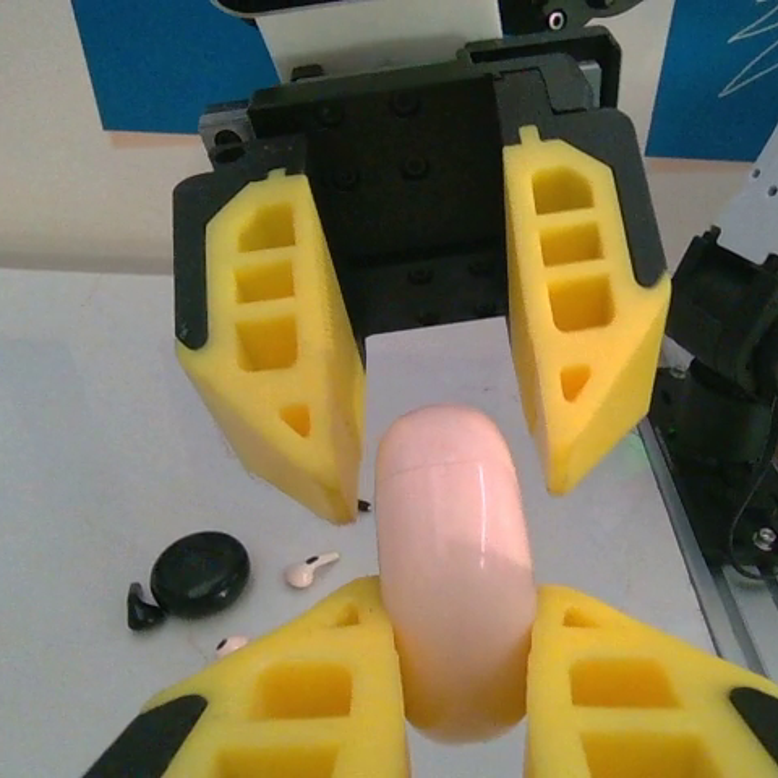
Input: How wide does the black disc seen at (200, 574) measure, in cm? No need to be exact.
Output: 5 centimeters
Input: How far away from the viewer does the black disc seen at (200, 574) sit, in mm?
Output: 324 millimeters
